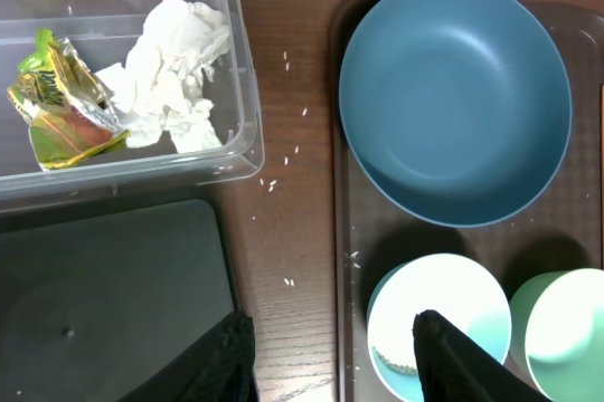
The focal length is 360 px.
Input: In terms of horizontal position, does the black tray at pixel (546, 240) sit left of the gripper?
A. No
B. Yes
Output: A.
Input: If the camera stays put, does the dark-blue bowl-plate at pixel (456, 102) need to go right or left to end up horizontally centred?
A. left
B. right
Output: A.
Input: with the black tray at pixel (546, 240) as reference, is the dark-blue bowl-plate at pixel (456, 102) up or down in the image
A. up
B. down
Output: A.
